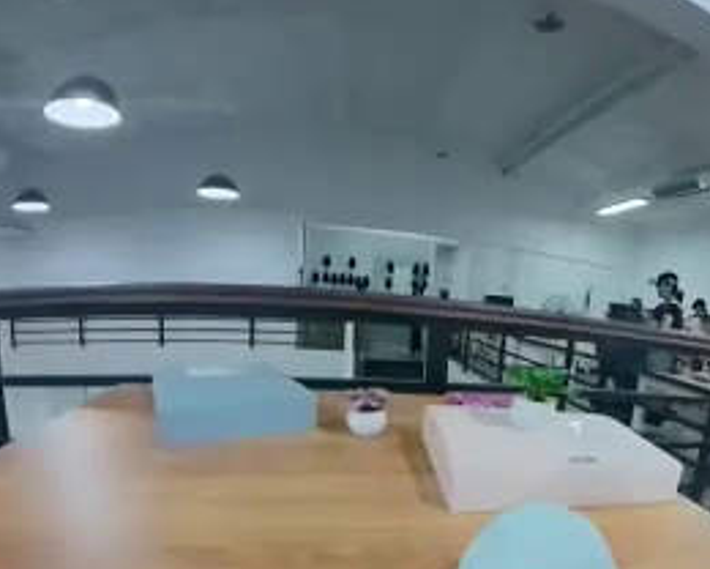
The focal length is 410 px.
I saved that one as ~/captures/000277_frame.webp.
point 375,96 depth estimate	526 cm
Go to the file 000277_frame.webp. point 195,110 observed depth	582 cm
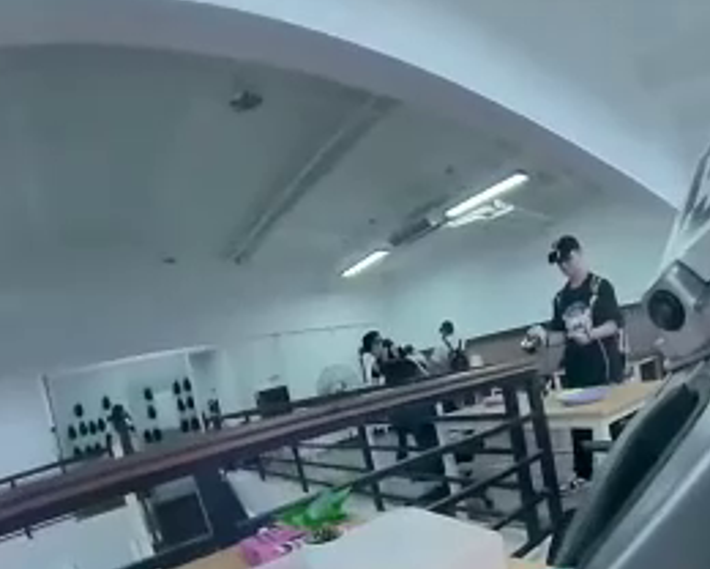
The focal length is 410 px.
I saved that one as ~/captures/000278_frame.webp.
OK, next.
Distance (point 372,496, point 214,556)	234 cm
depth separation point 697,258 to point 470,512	217 cm
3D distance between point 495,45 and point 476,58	25 cm
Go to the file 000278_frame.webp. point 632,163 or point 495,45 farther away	point 632,163
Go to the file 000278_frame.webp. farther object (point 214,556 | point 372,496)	point 372,496
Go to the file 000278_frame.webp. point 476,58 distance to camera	182 cm
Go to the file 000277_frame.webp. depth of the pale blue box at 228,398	65 cm
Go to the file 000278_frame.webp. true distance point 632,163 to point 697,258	321 cm
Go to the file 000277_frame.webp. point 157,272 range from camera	668 cm
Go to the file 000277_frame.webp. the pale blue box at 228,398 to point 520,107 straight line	510 cm
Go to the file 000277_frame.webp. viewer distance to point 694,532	30 cm
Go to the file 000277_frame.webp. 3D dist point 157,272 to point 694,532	725 cm
